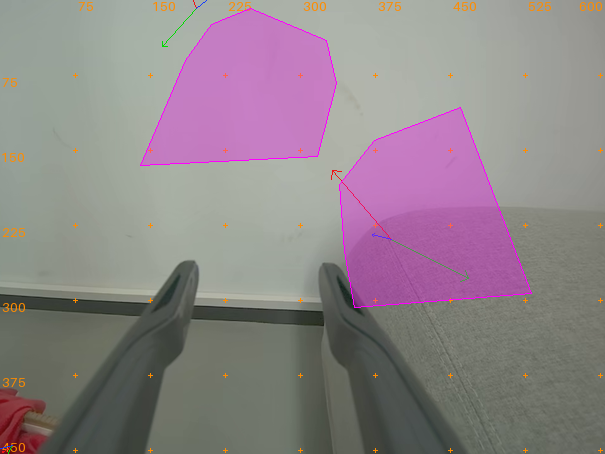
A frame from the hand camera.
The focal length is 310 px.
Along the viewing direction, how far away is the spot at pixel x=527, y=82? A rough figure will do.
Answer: roughly 0.44 meters
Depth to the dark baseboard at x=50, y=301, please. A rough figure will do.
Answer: roughly 0.58 meters
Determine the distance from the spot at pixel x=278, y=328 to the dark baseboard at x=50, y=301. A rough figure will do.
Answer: roughly 0.49 meters
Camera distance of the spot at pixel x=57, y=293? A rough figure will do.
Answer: roughly 0.56 meters
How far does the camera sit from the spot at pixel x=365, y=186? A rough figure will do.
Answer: roughly 0.50 meters
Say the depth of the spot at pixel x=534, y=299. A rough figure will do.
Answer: roughly 0.23 meters
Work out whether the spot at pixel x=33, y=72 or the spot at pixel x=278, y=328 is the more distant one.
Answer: the spot at pixel x=278, y=328
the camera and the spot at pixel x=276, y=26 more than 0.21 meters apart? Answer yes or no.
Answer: yes
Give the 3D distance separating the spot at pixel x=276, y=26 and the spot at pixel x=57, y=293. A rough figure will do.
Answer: roughly 0.63 meters
